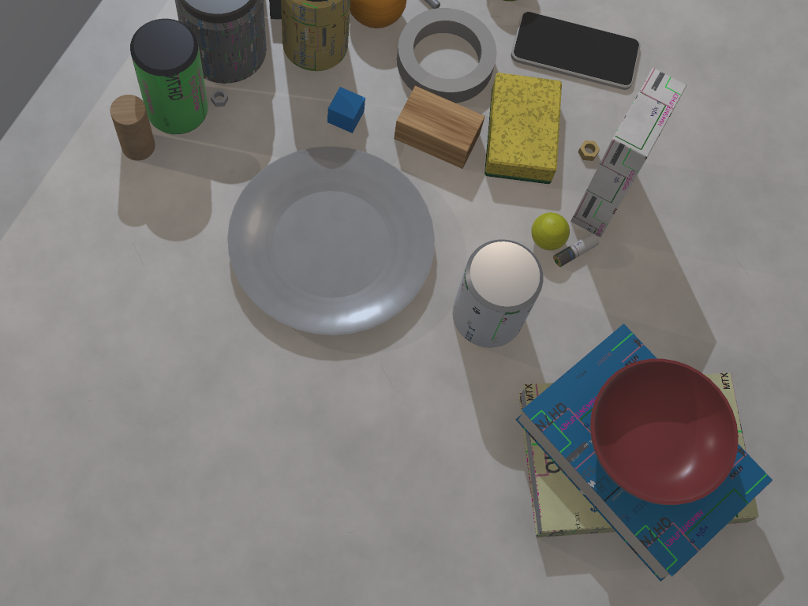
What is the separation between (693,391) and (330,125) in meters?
0.477

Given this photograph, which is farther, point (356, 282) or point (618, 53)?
point (618, 53)

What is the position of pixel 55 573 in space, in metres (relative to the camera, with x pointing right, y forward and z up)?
(-0.319, 1.025, -0.248)

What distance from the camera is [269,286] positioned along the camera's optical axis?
3.710ft

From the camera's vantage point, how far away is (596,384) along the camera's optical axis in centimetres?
106.3

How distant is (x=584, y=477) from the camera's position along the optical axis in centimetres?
102.9

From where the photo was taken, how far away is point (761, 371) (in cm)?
115.2

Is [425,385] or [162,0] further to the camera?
[162,0]

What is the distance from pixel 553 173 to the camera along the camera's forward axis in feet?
3.900

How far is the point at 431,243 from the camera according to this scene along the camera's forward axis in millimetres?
1154

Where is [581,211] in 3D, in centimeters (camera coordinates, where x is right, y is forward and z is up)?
(18.5, 116.7, 9.6)

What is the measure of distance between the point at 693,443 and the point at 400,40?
21.11 inches

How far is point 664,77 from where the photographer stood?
106.0cm

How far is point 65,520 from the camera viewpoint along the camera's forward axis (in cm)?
104.3

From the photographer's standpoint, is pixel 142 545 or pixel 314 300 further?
pixel 314 300

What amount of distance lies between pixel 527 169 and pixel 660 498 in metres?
0.377

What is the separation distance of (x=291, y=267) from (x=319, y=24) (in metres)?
0.253
